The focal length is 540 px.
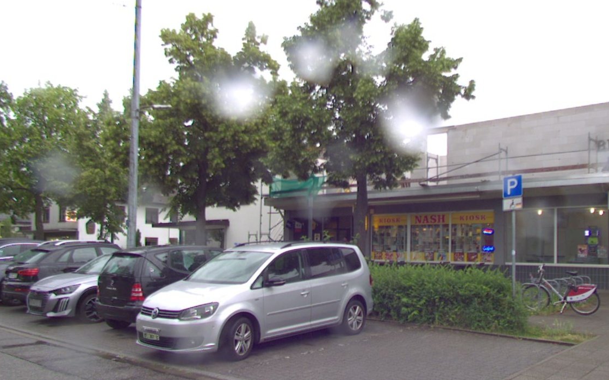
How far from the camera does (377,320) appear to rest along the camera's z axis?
11.0 m

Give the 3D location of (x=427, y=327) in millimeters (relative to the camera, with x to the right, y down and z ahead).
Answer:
(2350, 2540, 10021)

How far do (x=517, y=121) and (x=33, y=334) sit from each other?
17181mm

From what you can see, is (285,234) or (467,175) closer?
(467,175)

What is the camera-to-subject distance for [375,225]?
81.4ft

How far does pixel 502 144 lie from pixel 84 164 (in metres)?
22.6

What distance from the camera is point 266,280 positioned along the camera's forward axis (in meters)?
7.95

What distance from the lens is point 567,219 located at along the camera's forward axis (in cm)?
1906

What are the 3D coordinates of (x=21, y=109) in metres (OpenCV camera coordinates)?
(-17.43, -4.76, 35.20)

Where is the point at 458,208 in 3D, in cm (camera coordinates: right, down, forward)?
(631, 74, 2189)

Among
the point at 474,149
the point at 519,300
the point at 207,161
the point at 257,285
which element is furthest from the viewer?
the point at 207,161

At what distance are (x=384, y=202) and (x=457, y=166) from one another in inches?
133

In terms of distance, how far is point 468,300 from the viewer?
9936 millimetres

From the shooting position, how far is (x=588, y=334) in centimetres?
913

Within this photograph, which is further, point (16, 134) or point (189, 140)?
point (16, 134)

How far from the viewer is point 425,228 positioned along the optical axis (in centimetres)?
2330

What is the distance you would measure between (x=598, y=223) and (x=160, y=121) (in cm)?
1777

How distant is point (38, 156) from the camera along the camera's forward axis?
3413cm

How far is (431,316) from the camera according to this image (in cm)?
1022

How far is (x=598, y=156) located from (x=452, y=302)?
11.1 metres

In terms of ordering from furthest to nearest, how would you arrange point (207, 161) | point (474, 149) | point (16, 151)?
1. point (16, 151)
2. point (207, 161)
3. point (474, 149)

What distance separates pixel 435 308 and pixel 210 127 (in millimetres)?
14804
